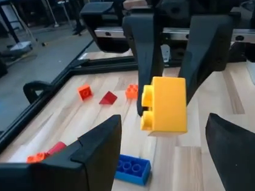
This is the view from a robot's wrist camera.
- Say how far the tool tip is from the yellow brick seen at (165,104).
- 11 mm
